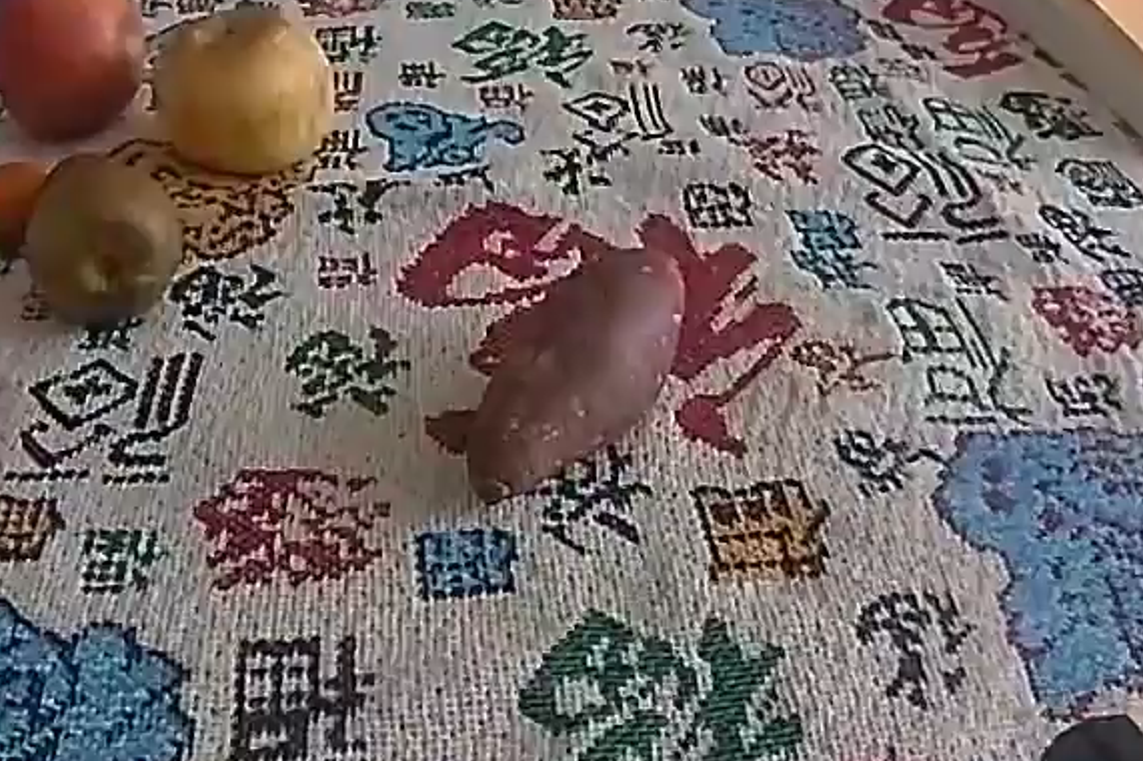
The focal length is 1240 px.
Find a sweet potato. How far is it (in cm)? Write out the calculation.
Position in the image: (581, 361)
Edge pixels: (524, 308), (616, 439)
Size in the image = √((616 - 524)² + (439 - 308)²) = 160 px
True size ≈ 4.2 cm
Depth = focal length · true size / size in the image = 1240 · 4.2 / 160 = 32.5 cm
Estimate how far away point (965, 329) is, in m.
0.38
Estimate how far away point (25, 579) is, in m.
0.28
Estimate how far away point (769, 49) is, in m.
0.55
